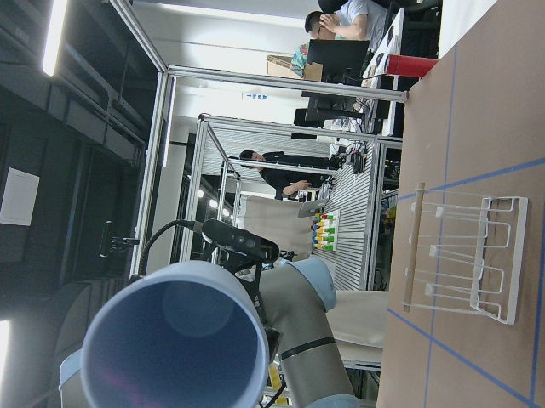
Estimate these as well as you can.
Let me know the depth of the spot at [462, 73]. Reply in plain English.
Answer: The camera is separated from the spot at [462, 73] by 101.4 cm.
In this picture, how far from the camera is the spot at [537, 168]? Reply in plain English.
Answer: The spot at [537, 168] is at a depth of 67.7 cm.
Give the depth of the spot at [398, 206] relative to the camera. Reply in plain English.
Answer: The depth of the spot at [398, 206] is 142.1 cm.
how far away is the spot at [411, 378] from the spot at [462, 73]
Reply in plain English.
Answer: The distance of the spot at [462, 73] from the spot at [411, 378] is about 85.3 cm.
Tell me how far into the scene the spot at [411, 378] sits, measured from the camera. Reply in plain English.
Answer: The spot at [411, 378] appears at a camera distance of 112.5 cm.
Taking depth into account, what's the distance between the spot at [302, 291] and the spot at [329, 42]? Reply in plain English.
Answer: From the spot at [302, 291] to the spot at [329, 42] it is 185.9 cm.
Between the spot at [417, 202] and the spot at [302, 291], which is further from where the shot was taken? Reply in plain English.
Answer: Of the spot at [302, 291] and the spot at [417, 202], the more distant from the viewpoint is the spot at [417, 202].
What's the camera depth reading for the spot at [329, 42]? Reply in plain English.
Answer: From where the picture was taken, the spot at [329, 42] is about 207.4 cm away.
